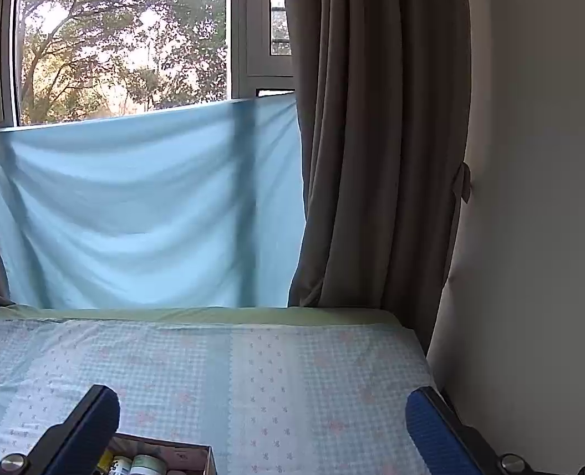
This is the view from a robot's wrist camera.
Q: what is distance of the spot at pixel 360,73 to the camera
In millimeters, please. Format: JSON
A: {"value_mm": 760}
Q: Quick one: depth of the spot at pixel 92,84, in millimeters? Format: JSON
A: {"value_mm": 940}
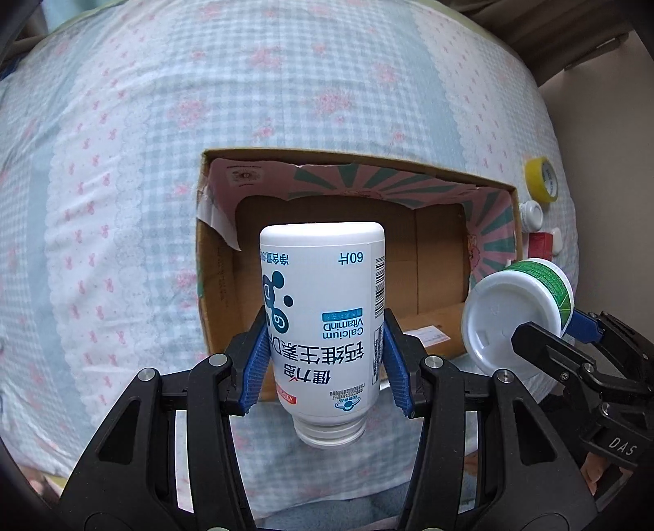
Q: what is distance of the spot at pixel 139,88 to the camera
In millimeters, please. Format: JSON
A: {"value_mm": 199}
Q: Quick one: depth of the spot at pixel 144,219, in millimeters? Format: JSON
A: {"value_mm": 209}
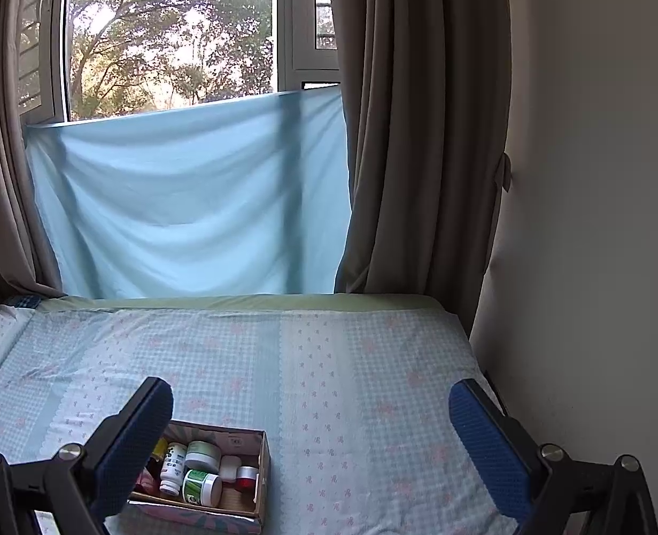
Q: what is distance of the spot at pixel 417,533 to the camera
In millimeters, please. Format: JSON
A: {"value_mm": 416}
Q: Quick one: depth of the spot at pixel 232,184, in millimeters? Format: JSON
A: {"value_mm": 1048}
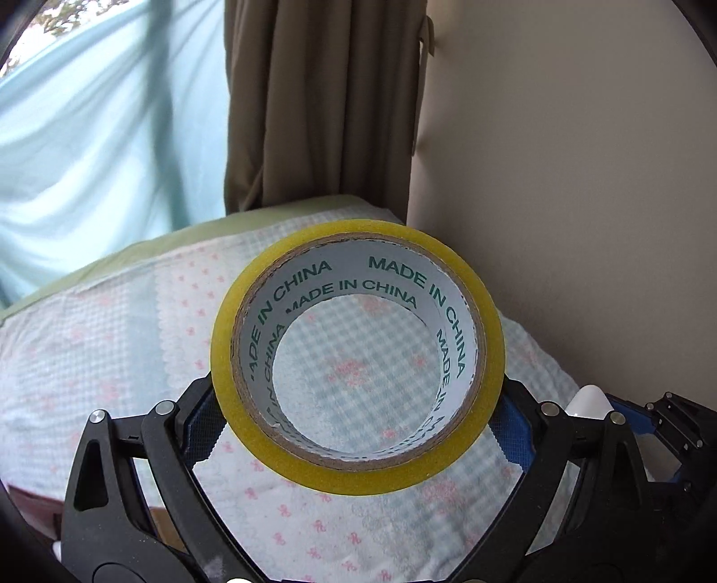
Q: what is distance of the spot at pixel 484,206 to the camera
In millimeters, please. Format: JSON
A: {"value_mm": 564}
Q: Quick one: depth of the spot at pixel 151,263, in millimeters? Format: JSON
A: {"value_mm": 418}
